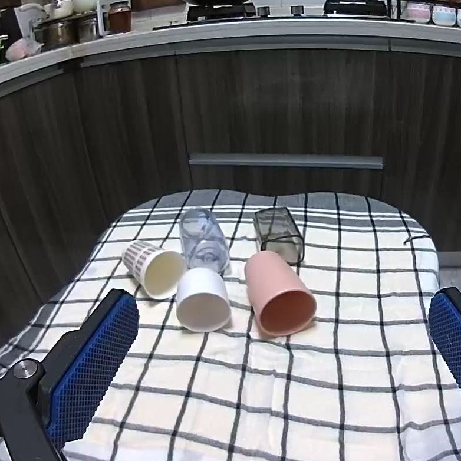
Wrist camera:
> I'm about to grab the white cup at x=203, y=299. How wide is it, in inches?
2.5 in
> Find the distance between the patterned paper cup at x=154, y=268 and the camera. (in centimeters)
46.5 cm
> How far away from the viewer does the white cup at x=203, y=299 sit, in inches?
16.1 in
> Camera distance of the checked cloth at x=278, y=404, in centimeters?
33.6 cm
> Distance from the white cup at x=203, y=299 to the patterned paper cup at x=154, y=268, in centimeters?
10.0 cm
